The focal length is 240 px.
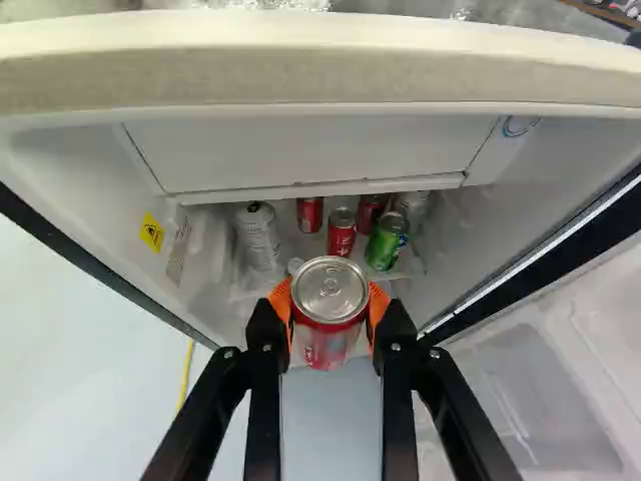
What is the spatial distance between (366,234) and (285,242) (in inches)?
7.19

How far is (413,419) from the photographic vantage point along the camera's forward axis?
3.65 inches

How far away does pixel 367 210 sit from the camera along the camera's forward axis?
48.7 cm

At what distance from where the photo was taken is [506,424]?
27.5 cm

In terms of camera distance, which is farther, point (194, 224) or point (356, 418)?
point (356, 418)

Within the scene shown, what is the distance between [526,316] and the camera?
0.790ft

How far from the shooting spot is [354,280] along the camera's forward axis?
148 mm

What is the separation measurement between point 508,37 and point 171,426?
23.6 centimetres

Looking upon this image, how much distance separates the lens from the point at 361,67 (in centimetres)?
10.0

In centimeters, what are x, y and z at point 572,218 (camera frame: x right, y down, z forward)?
(24.3, -3.1, 23.5)

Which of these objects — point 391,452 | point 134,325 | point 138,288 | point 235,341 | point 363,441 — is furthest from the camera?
point 134,325

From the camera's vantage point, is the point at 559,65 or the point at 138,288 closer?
the point at 559,65

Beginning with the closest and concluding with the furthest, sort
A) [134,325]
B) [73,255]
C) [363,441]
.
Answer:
[73,255], [363,441], [134,325]

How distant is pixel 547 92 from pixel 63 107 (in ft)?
0.74

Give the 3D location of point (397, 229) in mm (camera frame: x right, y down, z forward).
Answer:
(114, -34, 409)

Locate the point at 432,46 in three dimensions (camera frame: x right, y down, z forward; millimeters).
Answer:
(44, -87, 101)

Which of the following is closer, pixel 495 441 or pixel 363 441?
pixel 495 441

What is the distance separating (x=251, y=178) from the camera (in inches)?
9.38

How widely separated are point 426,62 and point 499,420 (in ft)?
1.23

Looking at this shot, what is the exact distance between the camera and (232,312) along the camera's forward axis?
1.496 ft

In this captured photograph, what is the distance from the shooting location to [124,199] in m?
0.19

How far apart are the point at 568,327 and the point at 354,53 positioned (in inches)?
10.67

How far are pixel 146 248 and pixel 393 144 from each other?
0.815 feet
